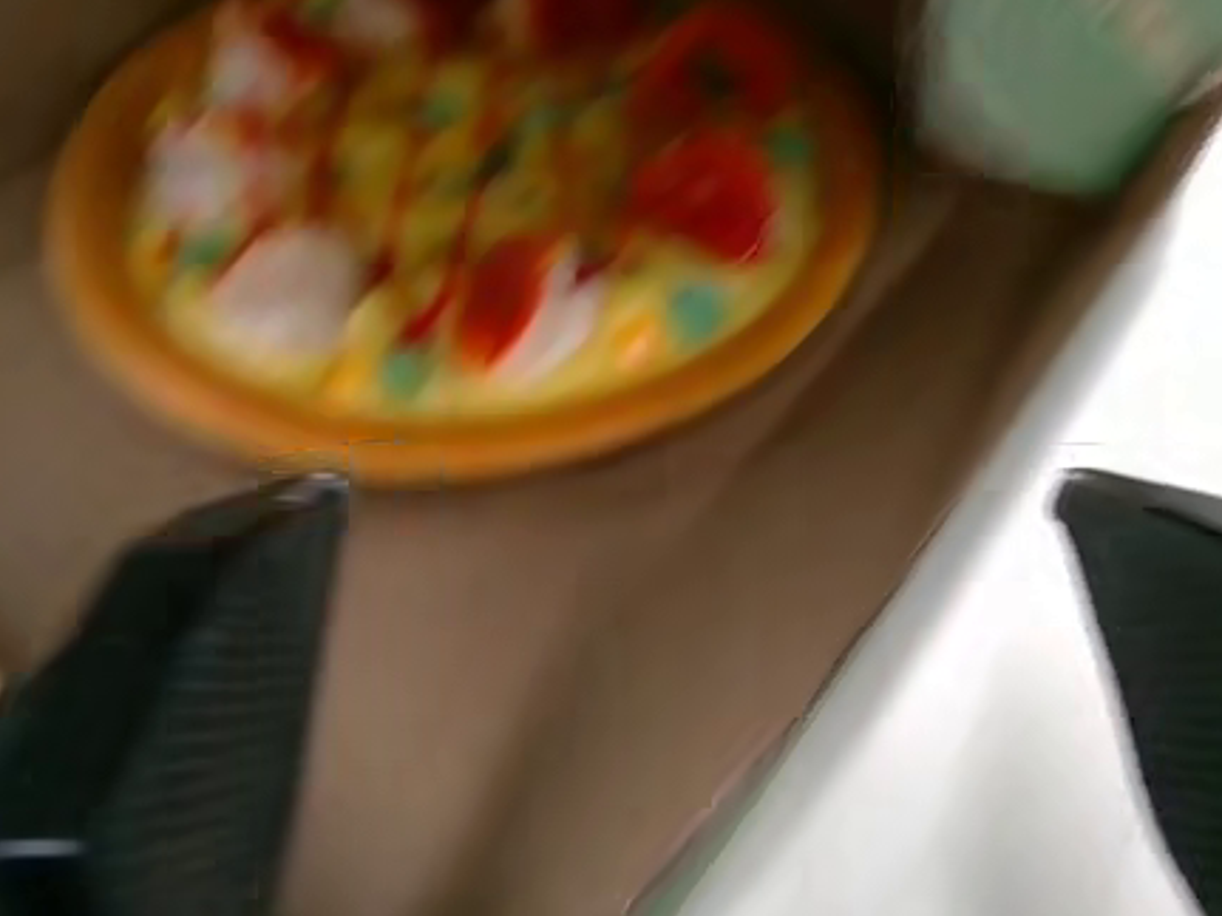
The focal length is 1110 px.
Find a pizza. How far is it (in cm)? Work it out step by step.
Pixel: (457, 188)
Opposite edges: (46, 207), (883, 207)
Apparent size = 883 - 46 = 837 px
Actual size: about 16.8 cm
Distance = focal length * actual size / apparent size = 1110 * 16.8 / 837 = 22.3 cm
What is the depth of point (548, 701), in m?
0.169
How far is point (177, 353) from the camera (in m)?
0.200
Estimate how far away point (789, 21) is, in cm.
25.4
